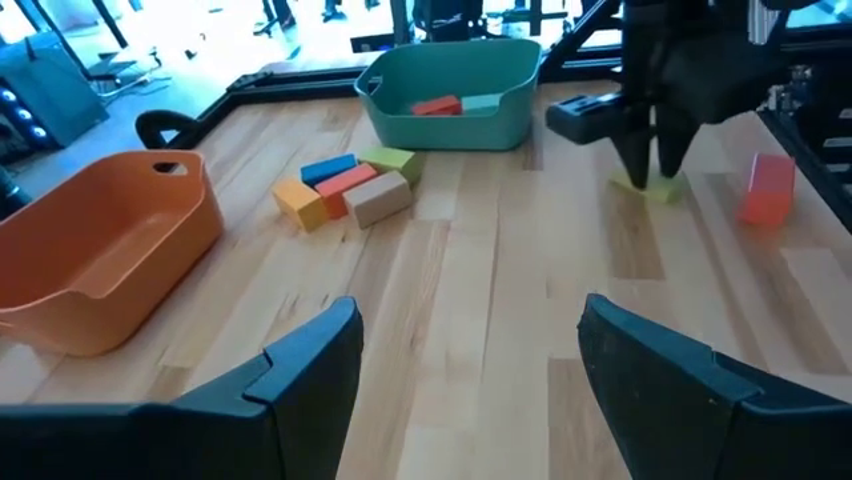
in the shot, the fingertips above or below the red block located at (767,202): Below
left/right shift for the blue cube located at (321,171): Left: 12.9 centimetres
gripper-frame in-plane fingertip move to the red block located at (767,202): Right: 26.1 centimetres, down: 3.0 centimetres
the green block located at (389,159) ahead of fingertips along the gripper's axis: 37.3 centimetres
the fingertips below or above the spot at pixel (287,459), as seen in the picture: Above
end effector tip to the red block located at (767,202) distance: 35.5 centimetres
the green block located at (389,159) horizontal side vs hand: Left
